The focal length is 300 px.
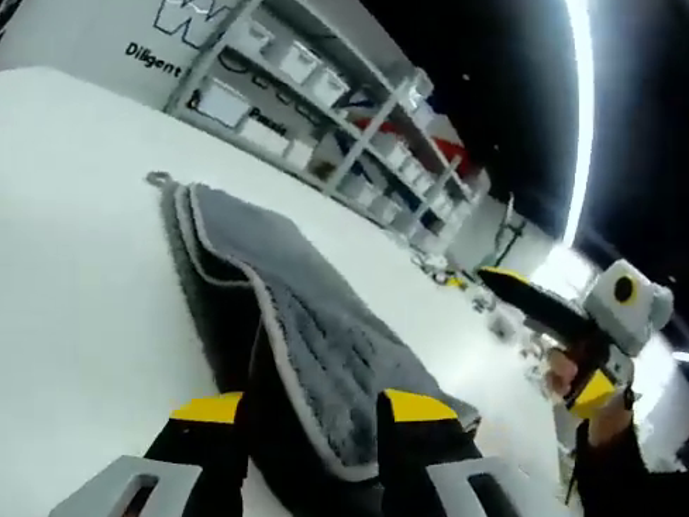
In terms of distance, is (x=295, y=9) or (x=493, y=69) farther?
(x=493, y=69)

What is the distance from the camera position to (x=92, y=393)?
75 mm

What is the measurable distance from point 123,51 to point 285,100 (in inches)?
62.07

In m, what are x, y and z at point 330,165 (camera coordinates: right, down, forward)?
(-0.144, -1.043, 3.247)

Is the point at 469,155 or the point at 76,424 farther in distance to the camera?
the point at 469,155

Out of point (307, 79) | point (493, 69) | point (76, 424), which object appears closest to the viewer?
point (76, 424)

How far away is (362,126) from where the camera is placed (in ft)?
10.33

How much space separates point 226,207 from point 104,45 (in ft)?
7.85

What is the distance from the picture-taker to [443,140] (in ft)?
14.40

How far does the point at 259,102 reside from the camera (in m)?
2.40

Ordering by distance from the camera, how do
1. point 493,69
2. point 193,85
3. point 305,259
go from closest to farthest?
point 305,259 → point 193,85 → point 493,69

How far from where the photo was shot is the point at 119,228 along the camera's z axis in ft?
0.56

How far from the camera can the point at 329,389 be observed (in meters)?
0.13

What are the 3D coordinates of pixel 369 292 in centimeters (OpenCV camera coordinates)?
(3.7, 4.9, 43.5)

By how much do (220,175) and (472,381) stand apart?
0.52 meters

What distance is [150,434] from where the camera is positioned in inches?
3.20

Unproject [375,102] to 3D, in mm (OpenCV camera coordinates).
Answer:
(379, -1711, 2965)

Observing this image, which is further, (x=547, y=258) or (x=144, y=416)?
(x=547, y=258)

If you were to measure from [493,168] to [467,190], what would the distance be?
127.5cm

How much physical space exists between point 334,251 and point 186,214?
306 millimetres

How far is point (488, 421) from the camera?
29.3 cm

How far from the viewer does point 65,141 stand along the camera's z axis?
19.7 cm

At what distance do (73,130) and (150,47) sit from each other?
2224mm
